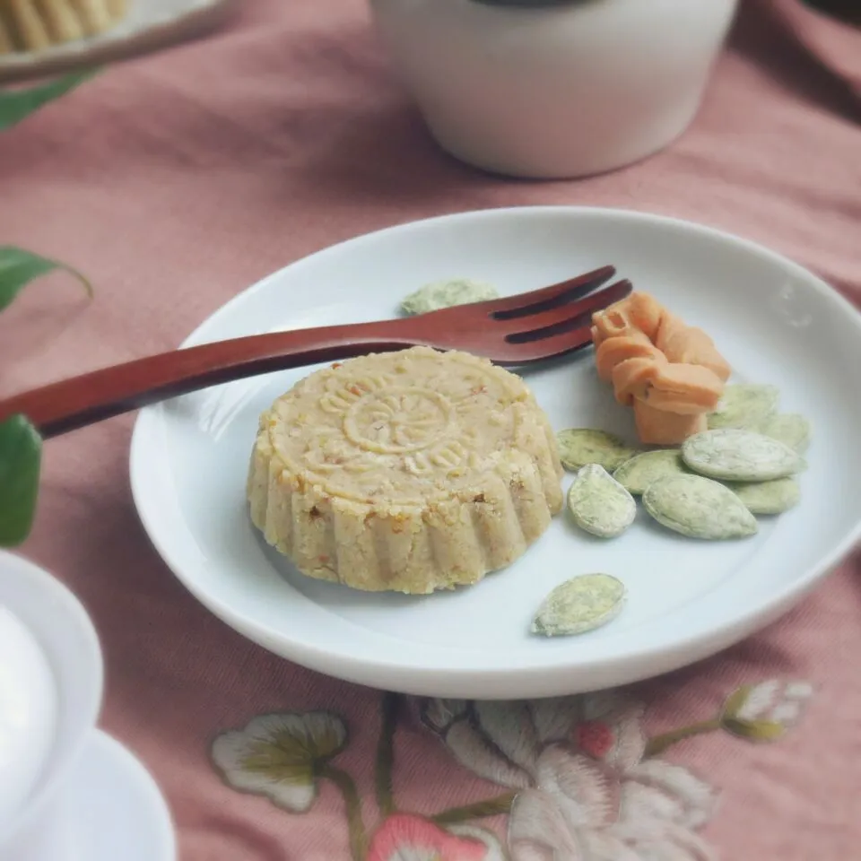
Q: Let me check the distance from the fork tine @ x=562, y=314 to the green pumpkin seed @ x=740, y=456.
A: 54 millimeters
Q: What's the distance to the fork tine @ x=562, y=314 from the camera position?
A: 308 millimeters
Q: Roughly how far is pixel x=74, y=203 from the cream colored dessert @ x=404, y=471 in the actual scene?
A: 151 millimeters
Q: What's the as-the-crow-flies distance from pixel x=388, y=388 to pixel x=404, y=415?
A: 8 millimeters
Q: what is distance of the green pumpkin seed @ x=740, y=456 to the camera
A: 268 millimeters
Q: What's the camera's distance to the cream colored dessert @ x=404, y=471?
A: 260 millimeters
Q: Compute the depth of pixel x=310, y=568 in camera coordinates.
A: 260 millimeters
Q: Check which of pixel x=388, y=388 and pixel x=74, y=203 is farther from the camera.
A: Pixel x=74, y=203
